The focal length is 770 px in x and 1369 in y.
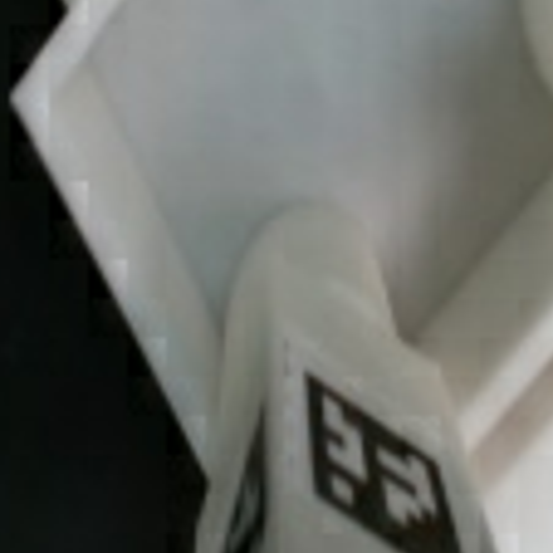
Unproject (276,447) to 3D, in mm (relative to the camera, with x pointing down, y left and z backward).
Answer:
(11, 0, -88)

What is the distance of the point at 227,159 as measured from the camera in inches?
5.73

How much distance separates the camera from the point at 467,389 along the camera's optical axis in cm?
13.3

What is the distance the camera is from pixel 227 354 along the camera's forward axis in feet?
0.458

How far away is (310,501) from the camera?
82mm

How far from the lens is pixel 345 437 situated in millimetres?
95

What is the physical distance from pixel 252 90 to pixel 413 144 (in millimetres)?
31

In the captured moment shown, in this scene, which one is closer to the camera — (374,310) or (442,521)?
(442,521)

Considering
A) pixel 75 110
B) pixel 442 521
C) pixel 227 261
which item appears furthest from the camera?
pixel 227 261

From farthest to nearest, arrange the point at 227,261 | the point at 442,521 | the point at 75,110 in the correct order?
the point at 227,261 > the point at 75,110 > the point at 442,521

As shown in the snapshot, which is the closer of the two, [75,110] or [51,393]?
[75,110]

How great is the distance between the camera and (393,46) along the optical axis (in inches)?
5.61

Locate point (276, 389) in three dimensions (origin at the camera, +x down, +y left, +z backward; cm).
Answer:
(0.8, 0.0, -9.7)

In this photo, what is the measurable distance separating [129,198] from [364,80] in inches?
1.76

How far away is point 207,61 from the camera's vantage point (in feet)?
0.466

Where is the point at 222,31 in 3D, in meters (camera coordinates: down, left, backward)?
(-0.025, 0.010, -0.141)

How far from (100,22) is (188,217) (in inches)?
1.43

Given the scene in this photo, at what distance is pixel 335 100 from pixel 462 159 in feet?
0.083

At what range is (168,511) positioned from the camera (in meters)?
0.161

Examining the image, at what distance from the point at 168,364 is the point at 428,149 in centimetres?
5.5

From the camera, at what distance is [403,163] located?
0.147 meters

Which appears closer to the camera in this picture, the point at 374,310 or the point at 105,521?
the point at 374,310

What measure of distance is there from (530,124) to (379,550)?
0.265ft
